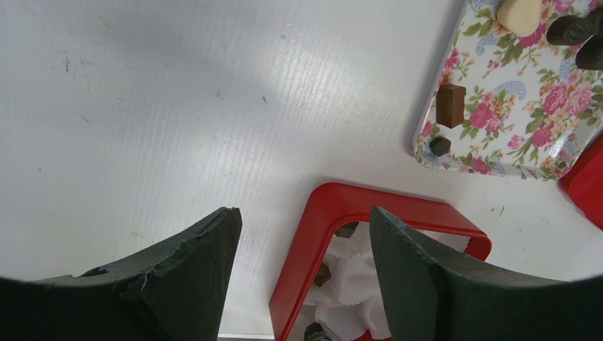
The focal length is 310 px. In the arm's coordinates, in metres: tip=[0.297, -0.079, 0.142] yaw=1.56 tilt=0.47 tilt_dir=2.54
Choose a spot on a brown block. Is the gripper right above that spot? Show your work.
Brown block: at (451, 92)
Where the gripper would land: (263, 127)
Gap right in the picture ≈ 0.159 m
Gap up in the picture ≈ 0.025 m
Picture right, in the arm's axes = (cos(yaw), sin(yaw)) = (cos(1.56), sin(1.56)) = (0.011, 1.000)
Picture up, in the arm's axes = (-sin(yaw), cos(yaw)) = (-1.000, 0.011)
Move = gap right × picture right + gap up × picture up = 0.159 × (0.011, 1.000) + 0.025 × (-1.000, 0.011) = (-0.023, 0.159) m
Target = tip + move = (0.297, -0.079) + (-0.023, 0.159) = (0.274, 0.080) m
Length of the move = √((-0.023)² + 0.159²) = 0.161 m
Lined up (within 0.02 m)? 0.161 ≥ 0.02, so no
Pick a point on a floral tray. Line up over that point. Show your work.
Floral tray: at (526, 131)
Where the gripper would land: (263, 127)
Gap right in the picture ≈ 0.272 m
Gap up in the picture ≈ -0.025 m
Picture right, in the arm's axes = (cos(yaw), sin(yaw)) = (cos(1.56), sin(1.56)) = (0.011, 1.000)
Picture up, in the arm's axes = (-sin(yaw), cos(yaw)) = (-1.000, 0.011)
Move = gap right × picture right + gap up × picture up = 0.272 × (0.011, 1.000) + (-0.025) × (-1.000, 0.011) = (0.028, 0.272) m
Target = tip + move = (0.297, -0.079) + (0.028, 0.272) = (0.325, 0.193) m
Length of the move = √(0.028² + 0.272²) = 0.273 m
Lined up to begin with (within 0.02 m)? 0.273 ≥ 0.02, so no
